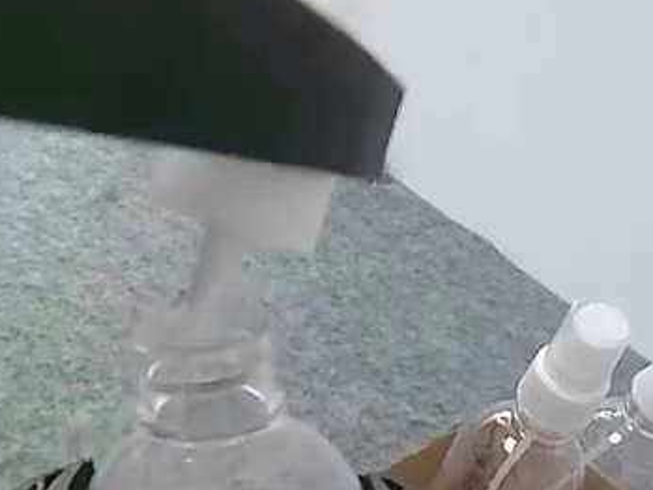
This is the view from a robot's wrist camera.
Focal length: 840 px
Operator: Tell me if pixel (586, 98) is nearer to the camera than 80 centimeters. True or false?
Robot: True
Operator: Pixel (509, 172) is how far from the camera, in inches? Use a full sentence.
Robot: In this image, the depth of pixel (509, 172) is roughly 21.6 inches.
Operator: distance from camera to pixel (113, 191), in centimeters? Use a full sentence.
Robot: Along the camera's viewing axis, pixel (113, 191) is 52.7 centimeters out.
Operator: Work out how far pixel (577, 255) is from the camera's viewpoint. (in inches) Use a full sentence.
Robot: The distance from the camera to pixel (577, 255) is 20.7 inches.
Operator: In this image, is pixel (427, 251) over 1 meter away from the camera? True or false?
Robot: False
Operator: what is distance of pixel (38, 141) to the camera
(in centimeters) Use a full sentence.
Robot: From the viewpoint of this photo, pixel (38, 141) is 54.9 centimeters away.
